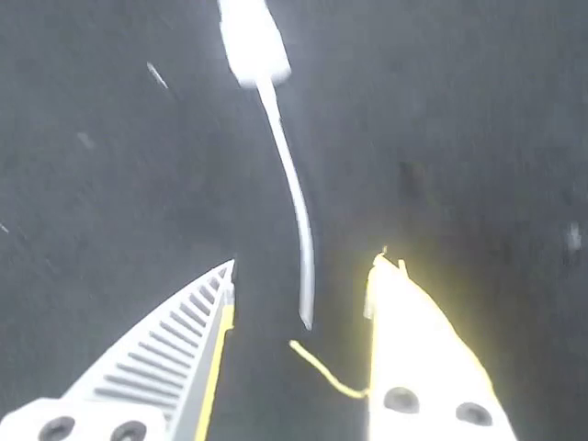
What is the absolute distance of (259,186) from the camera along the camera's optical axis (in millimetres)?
185

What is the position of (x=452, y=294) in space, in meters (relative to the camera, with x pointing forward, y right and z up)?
(0.185, 0.075, -0.035)

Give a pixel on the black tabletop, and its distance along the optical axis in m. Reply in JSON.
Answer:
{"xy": [478, 138], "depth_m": 0.185}

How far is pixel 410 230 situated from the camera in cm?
18.5

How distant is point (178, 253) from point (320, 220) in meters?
0.06

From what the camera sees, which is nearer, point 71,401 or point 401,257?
point 71,401

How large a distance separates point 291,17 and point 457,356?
0.15 m

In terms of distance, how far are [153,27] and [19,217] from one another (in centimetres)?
10.1

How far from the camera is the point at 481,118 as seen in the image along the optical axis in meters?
0.18

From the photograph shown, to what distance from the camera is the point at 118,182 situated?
18.3 cm

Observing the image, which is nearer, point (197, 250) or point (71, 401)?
point (71, 401)

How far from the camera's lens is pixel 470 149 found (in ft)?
0.61

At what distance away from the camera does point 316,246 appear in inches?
7.31

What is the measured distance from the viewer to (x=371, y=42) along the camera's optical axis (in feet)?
0.60

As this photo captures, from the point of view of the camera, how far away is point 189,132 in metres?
0.18

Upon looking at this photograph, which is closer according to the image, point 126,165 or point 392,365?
point 392,365

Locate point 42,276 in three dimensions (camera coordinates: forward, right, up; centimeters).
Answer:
(18.4, -10.5, -2.7)

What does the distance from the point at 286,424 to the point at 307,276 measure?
2.63 inches
